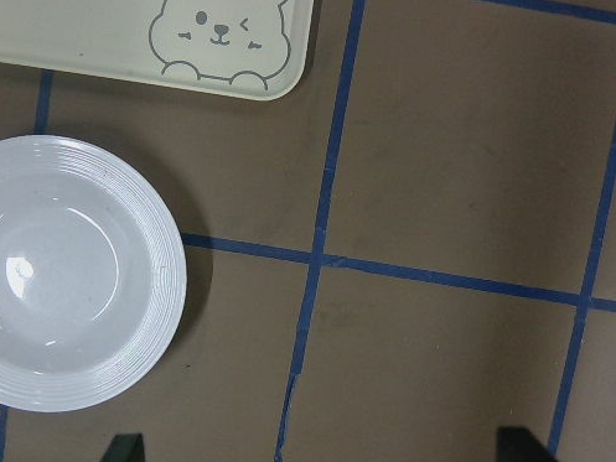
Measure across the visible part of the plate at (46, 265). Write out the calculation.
Physical size: about 22.3 cm
Edge pixels: (45, 135), (45, 410)
Size in pixels = 410 - 135 = 275 px
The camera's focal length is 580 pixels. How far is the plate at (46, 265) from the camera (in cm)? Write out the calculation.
Depth = focal length * physical size / size in pixels = 580 * 22.3 / 275 = 47.0 cm
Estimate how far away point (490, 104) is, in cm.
48.3
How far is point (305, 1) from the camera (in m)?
0.470
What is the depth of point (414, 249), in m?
0.494
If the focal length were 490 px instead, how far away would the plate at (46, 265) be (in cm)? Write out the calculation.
Depth = focal length * physical size / size in pixels = 490 * 22.3 / 275 = 39.7 cm
